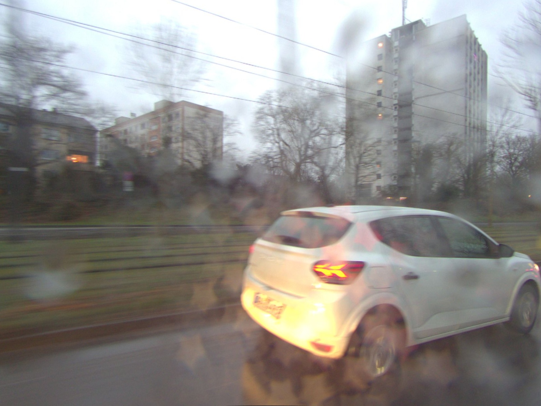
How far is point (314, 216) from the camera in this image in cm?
273

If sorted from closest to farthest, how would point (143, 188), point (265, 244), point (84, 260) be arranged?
point (265, 244)
point (84, 260)
point (143, 188)

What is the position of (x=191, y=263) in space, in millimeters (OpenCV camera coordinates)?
(-1819, 1334, 7679)

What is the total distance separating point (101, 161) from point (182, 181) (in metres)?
6.40

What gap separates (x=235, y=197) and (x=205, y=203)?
322 cm

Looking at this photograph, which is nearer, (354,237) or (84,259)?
(354,237)

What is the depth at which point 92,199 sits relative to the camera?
24680 millimetres

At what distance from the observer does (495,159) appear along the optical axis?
27.2 m

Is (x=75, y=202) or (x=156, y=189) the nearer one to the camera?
(x=75, y=202)

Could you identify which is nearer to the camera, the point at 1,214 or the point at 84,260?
the point at 84,260

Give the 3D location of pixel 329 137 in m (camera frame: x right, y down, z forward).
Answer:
(6.16, -6.55, 34.89)

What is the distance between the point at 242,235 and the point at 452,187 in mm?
49761

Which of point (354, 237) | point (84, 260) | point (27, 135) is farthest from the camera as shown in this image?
point (27, 135)

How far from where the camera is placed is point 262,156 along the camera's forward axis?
48.3 metres

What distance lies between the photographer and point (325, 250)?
263 cm

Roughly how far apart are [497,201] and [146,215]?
162 feet

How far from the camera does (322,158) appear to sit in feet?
114

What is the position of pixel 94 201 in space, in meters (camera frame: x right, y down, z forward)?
(-13.04, -0.10, 24.59)

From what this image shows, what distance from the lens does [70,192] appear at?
2453 cm

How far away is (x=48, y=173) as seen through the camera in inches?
1032

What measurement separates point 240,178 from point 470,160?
32.4 metres

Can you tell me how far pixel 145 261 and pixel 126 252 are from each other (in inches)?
78.4

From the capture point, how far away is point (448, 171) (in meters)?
50.4
